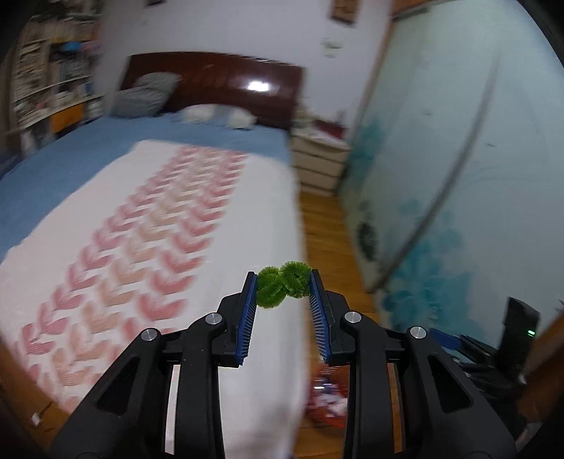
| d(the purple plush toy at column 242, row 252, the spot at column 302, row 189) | no purple plush toy in view |
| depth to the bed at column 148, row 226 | 516 millimeters |
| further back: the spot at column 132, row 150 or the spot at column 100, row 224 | the spot at column 132, row 150 |
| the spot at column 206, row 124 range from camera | 1405 millimeters |
